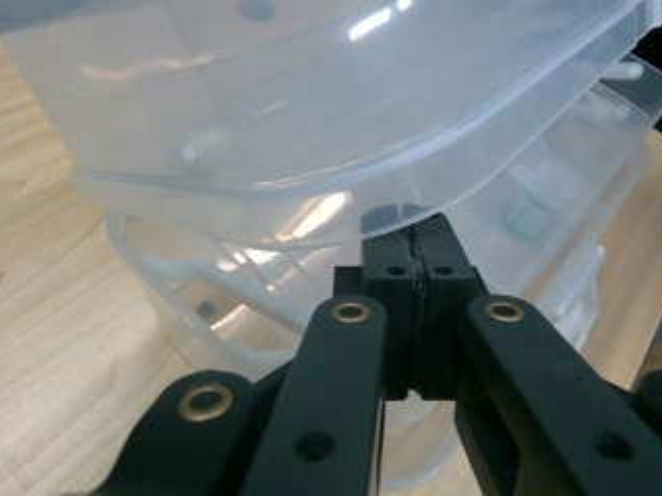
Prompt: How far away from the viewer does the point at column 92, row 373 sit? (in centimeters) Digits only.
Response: 26.8

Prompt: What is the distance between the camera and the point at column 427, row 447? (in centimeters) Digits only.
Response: 26.5

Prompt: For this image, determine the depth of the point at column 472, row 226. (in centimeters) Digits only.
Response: 36.5

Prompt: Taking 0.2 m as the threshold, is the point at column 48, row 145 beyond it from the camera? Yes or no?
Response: yes

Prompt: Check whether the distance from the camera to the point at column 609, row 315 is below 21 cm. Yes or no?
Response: no

